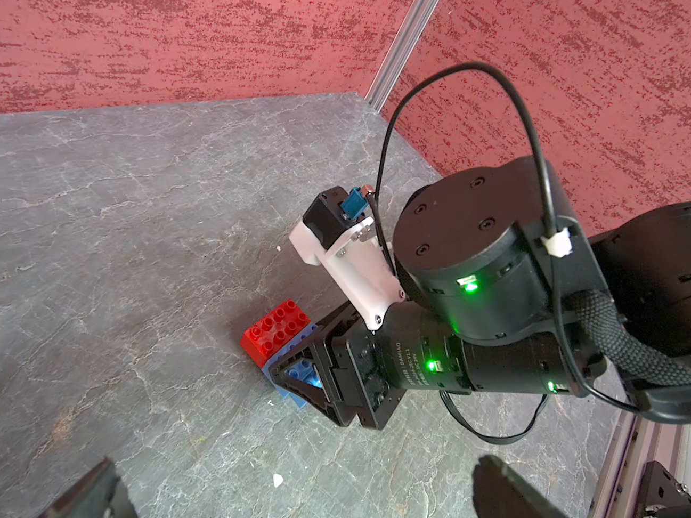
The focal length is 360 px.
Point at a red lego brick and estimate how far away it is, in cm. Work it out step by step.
Pixel: (286, 320)
Opposite edges: (248, 353), (298, 307)
Size in the image = sqrt((298 - 248)**2 + (353 - 307)**2) = 68 px
Real size ~ 6.5 cm
Distance from the camera = focal length * real size / size in the image = 360 * 6.5 / 68 = 34.4 cm
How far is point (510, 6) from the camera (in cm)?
61.8
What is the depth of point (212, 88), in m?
0.563
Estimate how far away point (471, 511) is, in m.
0.343
